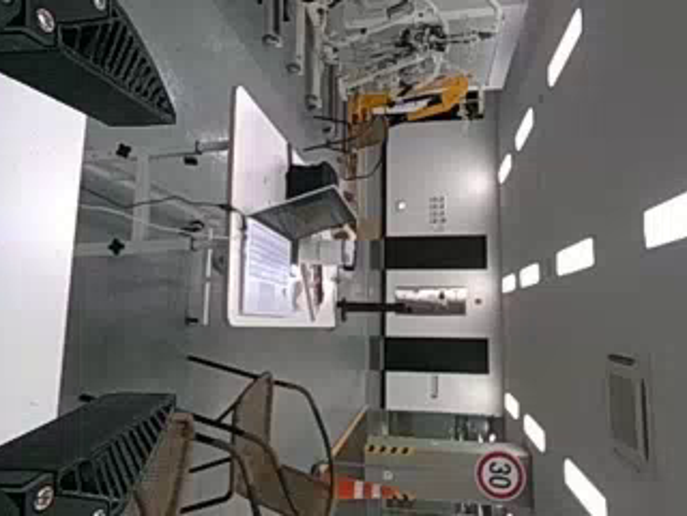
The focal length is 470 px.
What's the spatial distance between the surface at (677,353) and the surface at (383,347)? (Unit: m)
7.67 meters
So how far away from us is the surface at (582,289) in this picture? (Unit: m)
4.81 meters
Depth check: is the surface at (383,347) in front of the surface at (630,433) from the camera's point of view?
nope
